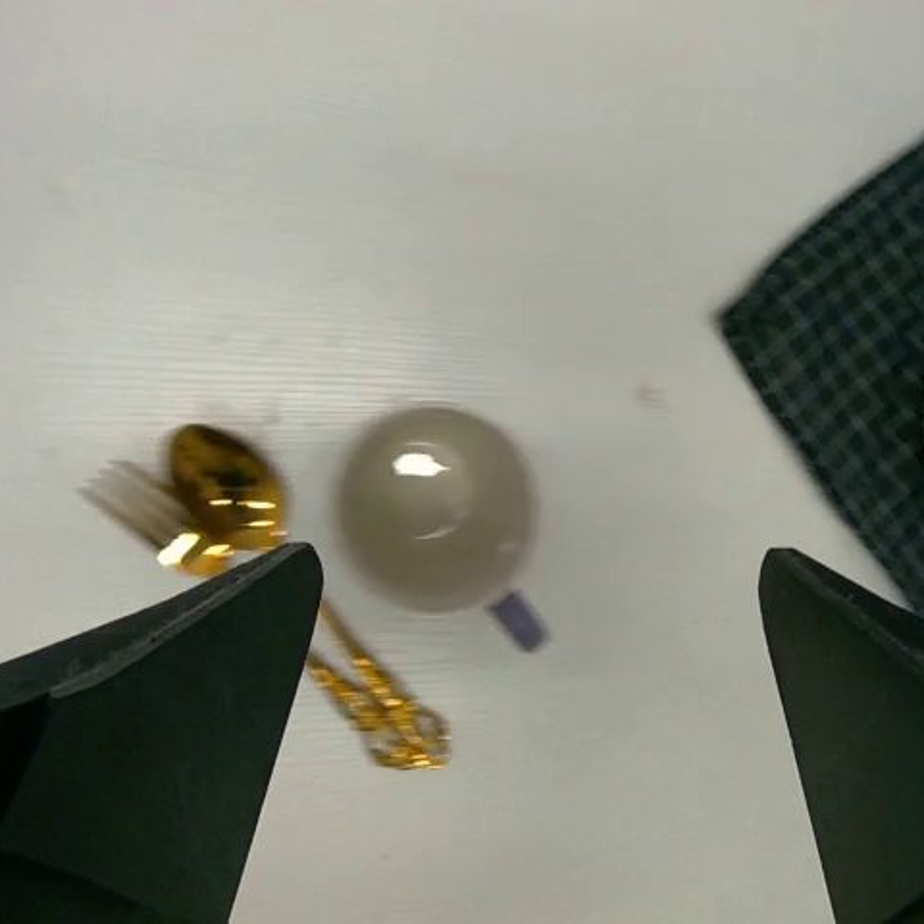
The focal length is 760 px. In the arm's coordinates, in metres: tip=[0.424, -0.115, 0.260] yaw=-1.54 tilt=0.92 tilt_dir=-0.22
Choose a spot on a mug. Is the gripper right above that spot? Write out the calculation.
Mug: at (436, 509)
Where the gripper would land: (433, 516)
Error right in the image ≈ 0.001 m
Error up in the image ≈ 0.003 m
Image right, in the arm's axes = (cos(yaw), sin(yaw)) = (cos(-1.54), sin(-1.54)) = (0.031, -1.000)
Image up, in the arm's axes = (-sin(yaw), cos(yaw)) = (1.000, 0.031)
Move = error right * image right + error up * image up = 0.001 * (0.031, -1.000) + 0.003 * (1.000, 0.031) = (0.003, -0.001) m
Goal = tip + move = (0.424, -0.115) + (0.003, -0.001) = (0.427, -0.116) m
Distance to move = sqrt(0.003^2 + (-0.001)^2) = 0.003 m
Lined up (within 0.02 m)? 0.003 < 0.02, so yes
